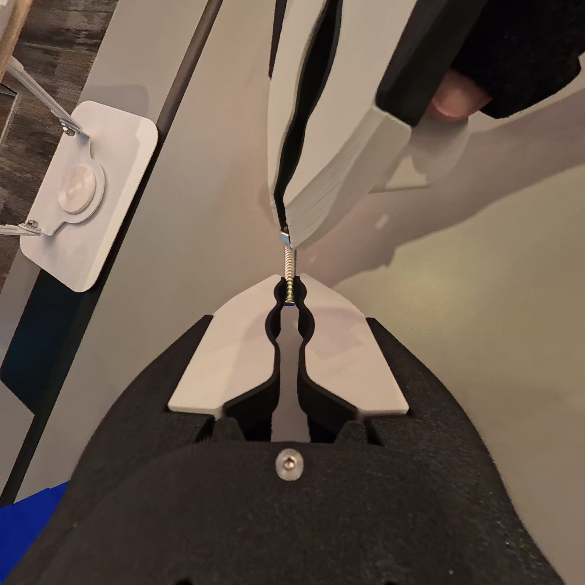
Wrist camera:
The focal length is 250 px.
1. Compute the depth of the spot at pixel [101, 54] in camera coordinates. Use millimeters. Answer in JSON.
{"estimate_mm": 334}
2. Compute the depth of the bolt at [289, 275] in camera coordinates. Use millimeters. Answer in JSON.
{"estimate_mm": 122}
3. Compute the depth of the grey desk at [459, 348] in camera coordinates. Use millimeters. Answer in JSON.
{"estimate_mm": 181}
